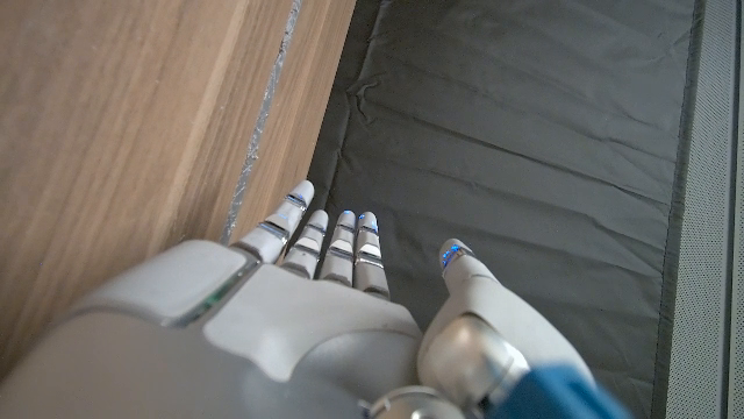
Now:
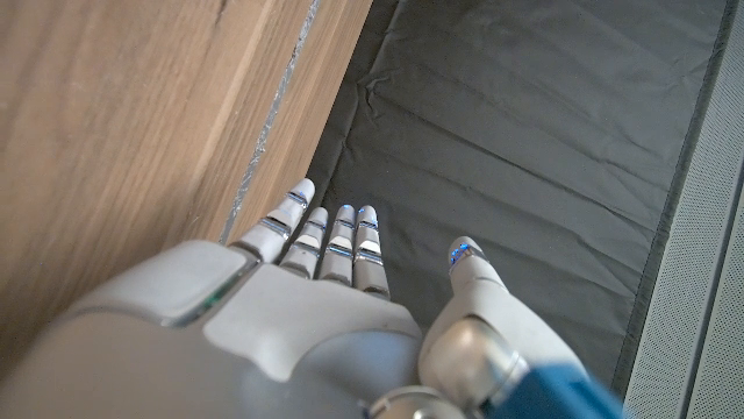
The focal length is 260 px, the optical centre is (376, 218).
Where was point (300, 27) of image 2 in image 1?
[286, 19]
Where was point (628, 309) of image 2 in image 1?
[657, 289]
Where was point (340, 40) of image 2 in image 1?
[326, 44]
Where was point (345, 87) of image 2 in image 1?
[335, 96]
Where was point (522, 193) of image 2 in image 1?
[529, 182]
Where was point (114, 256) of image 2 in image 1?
[70, 285]
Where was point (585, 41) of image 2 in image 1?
[568, 25]
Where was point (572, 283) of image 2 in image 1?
[595, 269]
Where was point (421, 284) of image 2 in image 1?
[437, 291]
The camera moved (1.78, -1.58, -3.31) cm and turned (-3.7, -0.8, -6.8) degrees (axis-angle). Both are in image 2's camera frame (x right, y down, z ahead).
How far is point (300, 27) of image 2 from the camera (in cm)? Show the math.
In image 1: (286, 19)
Lens distortion: small, but non-square pixels can throw off triangulation
Depth by eye ≈ 26.7 cm
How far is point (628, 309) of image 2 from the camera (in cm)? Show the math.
In image 1: (657, 289)
Lens distortion: small, but non-square pixels can throw off triangulation
Depth by eye ≈ 61.1 cm
